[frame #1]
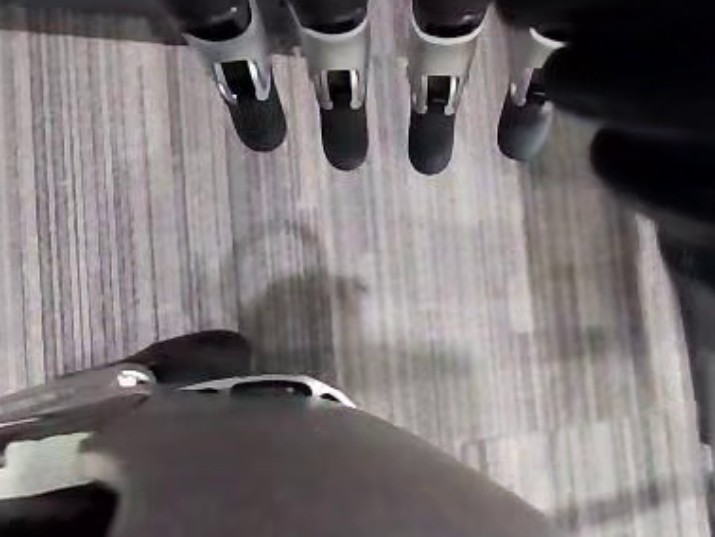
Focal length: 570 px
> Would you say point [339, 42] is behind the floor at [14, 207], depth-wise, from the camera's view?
nope
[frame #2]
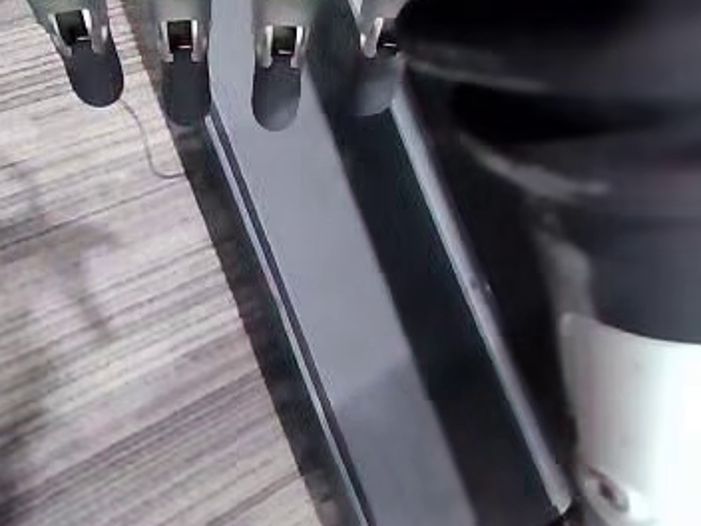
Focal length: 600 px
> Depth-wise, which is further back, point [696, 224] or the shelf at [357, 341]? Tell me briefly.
Farther: the shelf at [357, 341]
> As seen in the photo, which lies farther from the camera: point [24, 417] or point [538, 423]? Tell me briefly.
I'd go with point [538, 423].
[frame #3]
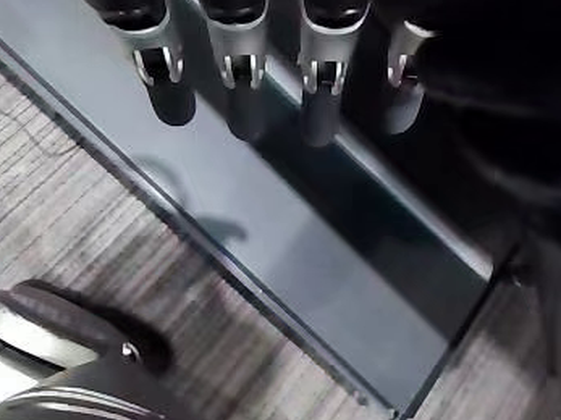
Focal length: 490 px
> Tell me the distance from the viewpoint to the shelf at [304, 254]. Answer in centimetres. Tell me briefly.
Maybe 50.1cm.
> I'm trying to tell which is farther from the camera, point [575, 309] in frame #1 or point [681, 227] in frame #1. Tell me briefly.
Point [575, 309] in frame #1 is farther.
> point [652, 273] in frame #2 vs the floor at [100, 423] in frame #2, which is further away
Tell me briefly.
The floor at [100, 423] in frame #2, it's more distant.
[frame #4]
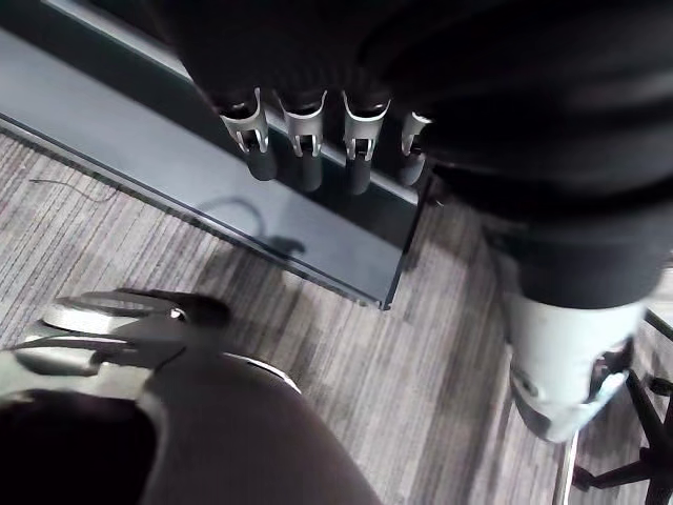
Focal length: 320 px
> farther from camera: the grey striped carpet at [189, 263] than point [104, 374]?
yep
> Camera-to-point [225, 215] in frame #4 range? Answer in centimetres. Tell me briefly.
Approximately 45.1cm.
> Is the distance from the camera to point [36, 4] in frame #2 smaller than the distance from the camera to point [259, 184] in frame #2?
yep
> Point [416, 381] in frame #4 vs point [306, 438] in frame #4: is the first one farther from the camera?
yep
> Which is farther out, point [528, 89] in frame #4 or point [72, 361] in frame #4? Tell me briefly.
Point [72, 361] in frame #4.
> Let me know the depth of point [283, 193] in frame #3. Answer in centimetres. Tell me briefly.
It's 50.6cm away.
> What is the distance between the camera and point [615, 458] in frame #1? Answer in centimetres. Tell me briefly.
70.8cm, roughly.
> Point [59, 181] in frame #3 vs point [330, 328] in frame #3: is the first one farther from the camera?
yep
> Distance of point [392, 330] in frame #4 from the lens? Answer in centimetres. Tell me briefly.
About 68.5cm.
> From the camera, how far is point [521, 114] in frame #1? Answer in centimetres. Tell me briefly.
15.0cm.
